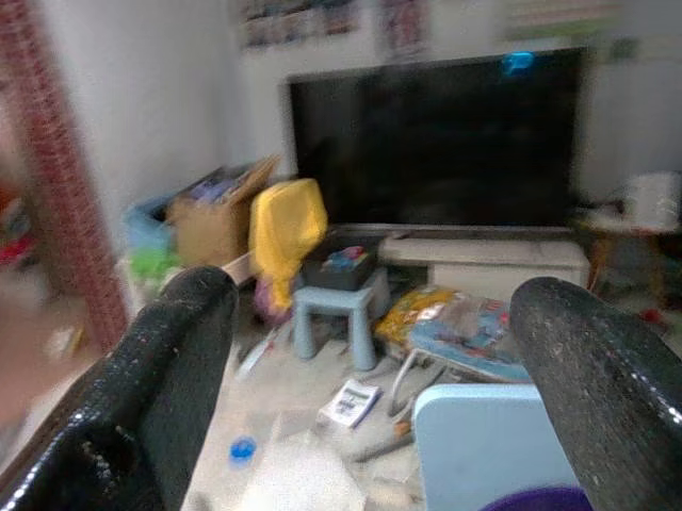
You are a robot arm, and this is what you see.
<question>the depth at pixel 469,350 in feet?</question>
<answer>3.9 ft</answer>
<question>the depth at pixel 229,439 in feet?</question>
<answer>4.0 ft</answer>
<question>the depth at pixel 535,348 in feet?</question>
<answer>0.3 ft</answer>
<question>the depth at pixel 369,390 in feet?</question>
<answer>4.5 ft</answer>
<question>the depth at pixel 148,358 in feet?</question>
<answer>0.2 ft</answer>
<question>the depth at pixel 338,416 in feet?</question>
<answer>4.2 ft</answer>
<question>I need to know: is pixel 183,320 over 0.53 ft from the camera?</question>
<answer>no</answer>
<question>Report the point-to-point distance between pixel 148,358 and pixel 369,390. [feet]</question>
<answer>4.5 ft</answer>
